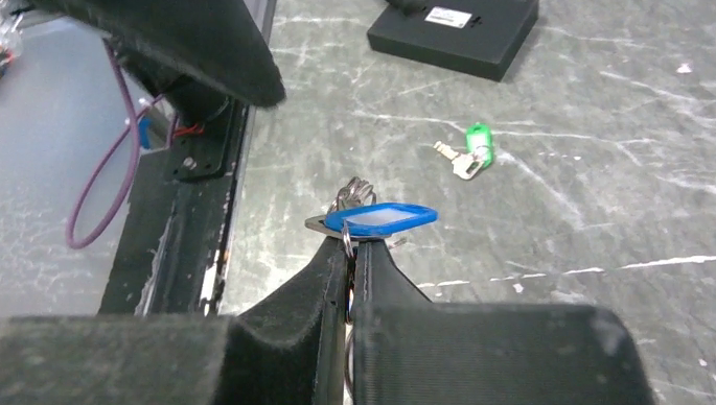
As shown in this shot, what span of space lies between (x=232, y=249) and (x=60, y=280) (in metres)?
0.194

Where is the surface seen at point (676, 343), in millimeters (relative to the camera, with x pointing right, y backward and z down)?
(213, -296, 95)

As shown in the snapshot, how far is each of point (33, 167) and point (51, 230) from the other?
124 millimetres

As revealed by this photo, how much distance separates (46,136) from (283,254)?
16.62 inches

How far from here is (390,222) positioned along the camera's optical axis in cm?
14.0

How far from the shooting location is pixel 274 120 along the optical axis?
510mm

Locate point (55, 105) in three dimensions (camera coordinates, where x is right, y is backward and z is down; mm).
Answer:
(-425, -646, -137)

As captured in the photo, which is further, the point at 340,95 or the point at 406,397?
the point at 340,95

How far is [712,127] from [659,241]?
0.387 feet

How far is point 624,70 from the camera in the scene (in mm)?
410

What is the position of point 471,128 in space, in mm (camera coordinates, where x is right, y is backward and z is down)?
(108, -424, -70)

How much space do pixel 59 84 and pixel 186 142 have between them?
312 millimetres

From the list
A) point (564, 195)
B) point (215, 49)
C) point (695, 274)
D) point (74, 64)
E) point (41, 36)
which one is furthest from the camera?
point (41, 36)

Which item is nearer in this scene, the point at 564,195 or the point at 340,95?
the point at 564,195

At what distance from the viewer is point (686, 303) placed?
30.6cm

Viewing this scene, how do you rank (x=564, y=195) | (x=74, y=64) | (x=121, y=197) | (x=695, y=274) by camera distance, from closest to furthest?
1. (x=695, y=274)
2. (x=564, y=195)
3. (x=121, y=197)
4. (x=74, y=64)

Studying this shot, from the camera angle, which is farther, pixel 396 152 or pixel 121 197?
pixel 121 197

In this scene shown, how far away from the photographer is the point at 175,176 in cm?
49.8

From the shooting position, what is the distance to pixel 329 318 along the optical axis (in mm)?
79

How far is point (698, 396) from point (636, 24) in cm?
34.2

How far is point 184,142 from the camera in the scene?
51.9cm

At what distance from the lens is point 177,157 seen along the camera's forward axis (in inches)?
20.10

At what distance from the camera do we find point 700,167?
0.347 m
